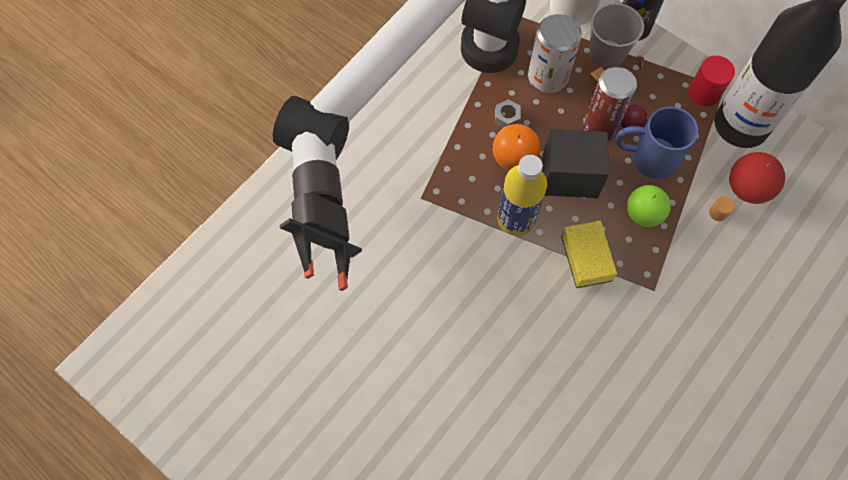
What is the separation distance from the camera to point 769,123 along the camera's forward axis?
117.4 centimetres

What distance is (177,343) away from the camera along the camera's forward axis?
3.704 feet

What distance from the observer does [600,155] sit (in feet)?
3.77

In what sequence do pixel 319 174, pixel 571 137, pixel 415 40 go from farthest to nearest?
pixel 571 137 → pixel 415 40 → pixel 319 174

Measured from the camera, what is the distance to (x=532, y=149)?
3.866ft

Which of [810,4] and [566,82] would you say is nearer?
[810,4]

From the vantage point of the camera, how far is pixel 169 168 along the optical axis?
82.98 inches

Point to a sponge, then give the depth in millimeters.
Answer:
(588, 254), 1143 millimeters

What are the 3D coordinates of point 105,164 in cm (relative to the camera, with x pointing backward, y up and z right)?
(-211.3, 20.0, -84.4)

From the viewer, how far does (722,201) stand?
1177mm

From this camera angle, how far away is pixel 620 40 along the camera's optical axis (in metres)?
1.30

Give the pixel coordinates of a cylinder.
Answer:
[711,80]

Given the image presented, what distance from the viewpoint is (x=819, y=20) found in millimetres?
994

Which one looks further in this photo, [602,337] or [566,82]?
[566,82]

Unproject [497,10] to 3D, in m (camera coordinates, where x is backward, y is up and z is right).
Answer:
(-1.183, 0.341, 0.109)

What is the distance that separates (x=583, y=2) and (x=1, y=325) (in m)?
1.57

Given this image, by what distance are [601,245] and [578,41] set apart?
0.995 feet

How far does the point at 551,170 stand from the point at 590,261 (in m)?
0.14

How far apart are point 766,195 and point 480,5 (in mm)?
503
